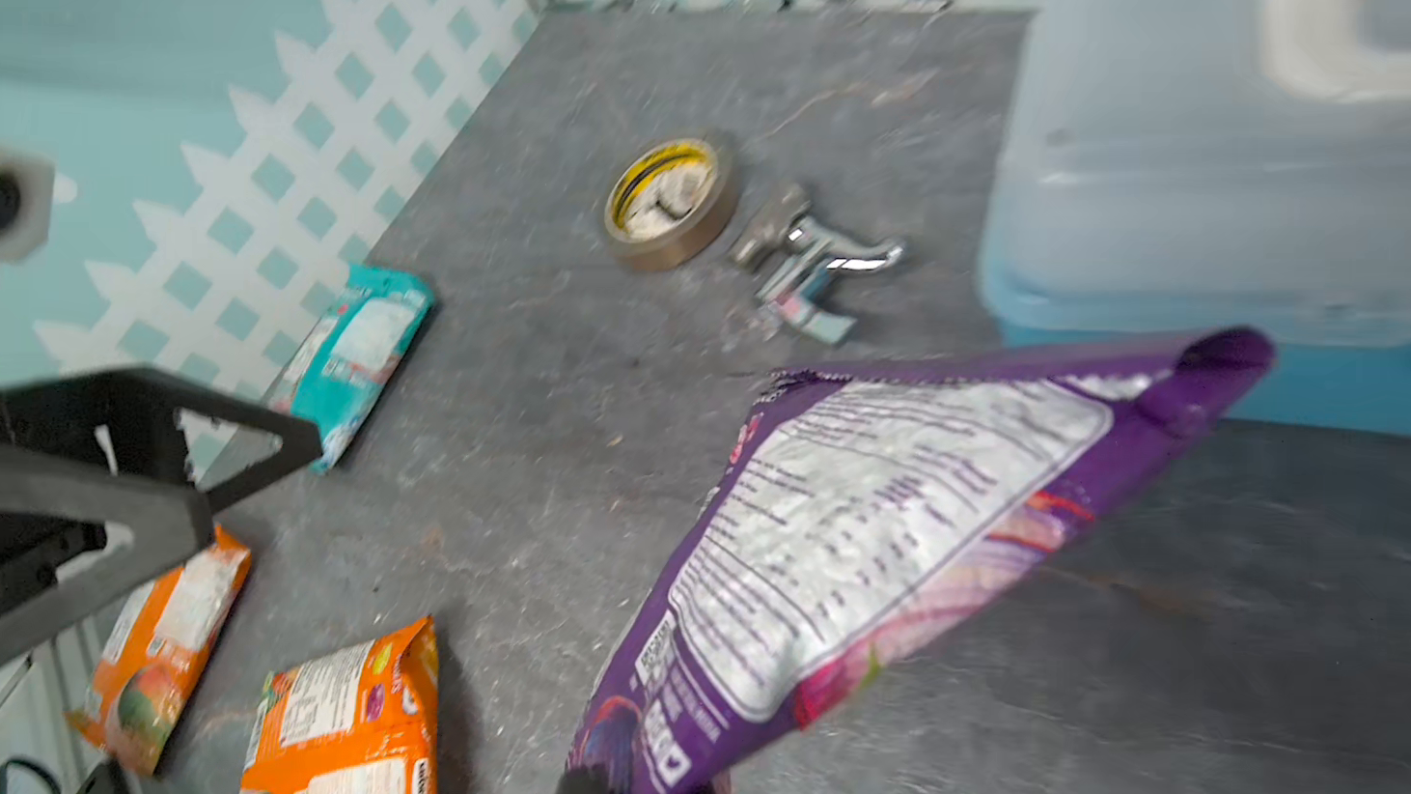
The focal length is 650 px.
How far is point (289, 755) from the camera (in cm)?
37.3
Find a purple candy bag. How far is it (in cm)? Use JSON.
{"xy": [912, 477], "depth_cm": 9.2}
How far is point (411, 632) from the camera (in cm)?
37.8
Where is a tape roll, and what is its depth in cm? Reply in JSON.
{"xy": [668, 208], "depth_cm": 44.1}
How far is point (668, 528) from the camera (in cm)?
35.1
